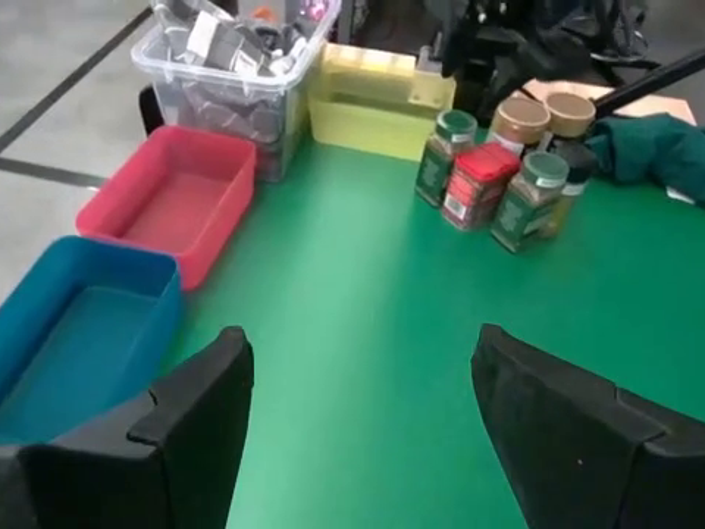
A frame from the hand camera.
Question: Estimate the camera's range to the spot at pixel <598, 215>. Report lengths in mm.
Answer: 621 mm from the camera.

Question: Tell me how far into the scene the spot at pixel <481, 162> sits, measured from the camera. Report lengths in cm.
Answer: I'd estimate 53.4 cm.

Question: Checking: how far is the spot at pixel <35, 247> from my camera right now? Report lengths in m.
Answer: It's 1.576 m away.

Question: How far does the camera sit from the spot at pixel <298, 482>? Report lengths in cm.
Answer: It's 37.4 cm away.

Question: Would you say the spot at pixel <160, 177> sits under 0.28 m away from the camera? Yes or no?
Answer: No

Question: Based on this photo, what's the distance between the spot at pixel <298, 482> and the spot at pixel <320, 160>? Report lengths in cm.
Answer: Best guess: 41.8 cm.

